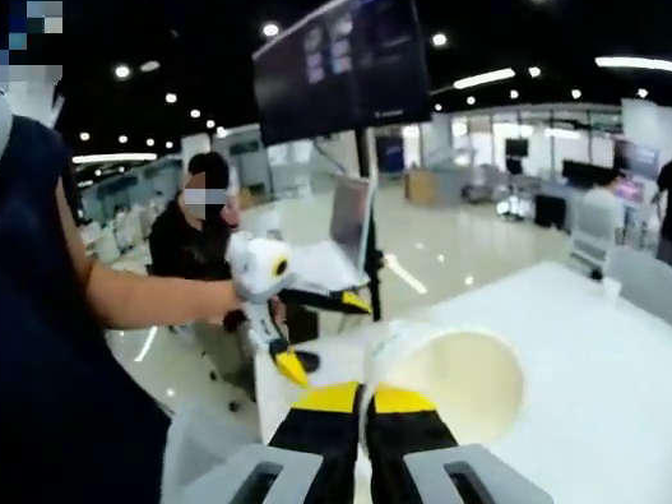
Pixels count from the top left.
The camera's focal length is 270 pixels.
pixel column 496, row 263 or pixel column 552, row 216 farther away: pixel column 552, row 216
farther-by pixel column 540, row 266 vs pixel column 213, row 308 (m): 0.55
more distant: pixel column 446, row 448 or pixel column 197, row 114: pixel column 197, row 114
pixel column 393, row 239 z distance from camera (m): 4.01
